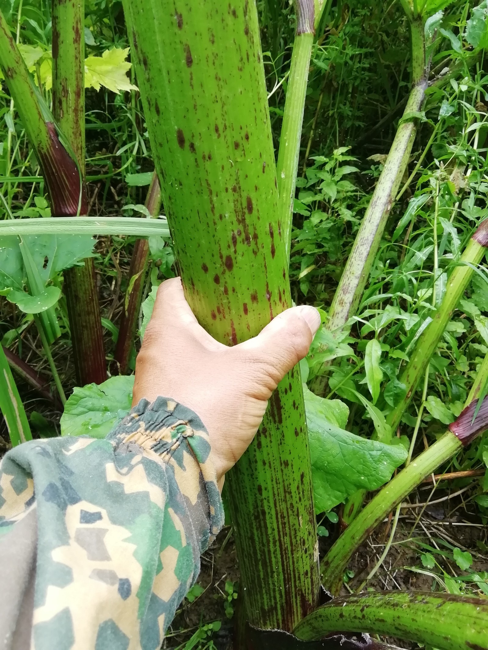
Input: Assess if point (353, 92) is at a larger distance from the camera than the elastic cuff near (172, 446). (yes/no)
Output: Yes
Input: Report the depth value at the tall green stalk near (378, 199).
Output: Approximately 71.9 centimeters
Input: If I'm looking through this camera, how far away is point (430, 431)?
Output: Approximately 72.5 centimeters
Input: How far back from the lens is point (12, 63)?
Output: Approximately 50.5 centimeters
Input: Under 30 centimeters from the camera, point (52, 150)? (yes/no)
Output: No
